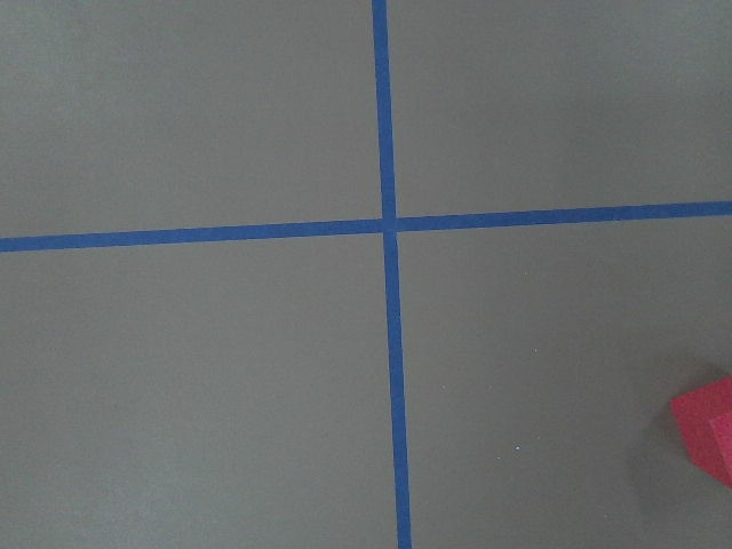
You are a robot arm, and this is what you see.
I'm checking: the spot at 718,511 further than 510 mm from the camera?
nope
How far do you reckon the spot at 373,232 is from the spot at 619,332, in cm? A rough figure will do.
roughly 19 cm
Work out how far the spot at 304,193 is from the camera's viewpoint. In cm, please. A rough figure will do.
roughly 38 cm
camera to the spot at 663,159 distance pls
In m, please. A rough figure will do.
roughly 0.37 m
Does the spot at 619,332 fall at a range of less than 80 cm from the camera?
yep
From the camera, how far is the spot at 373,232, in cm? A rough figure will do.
roughly 38 cm
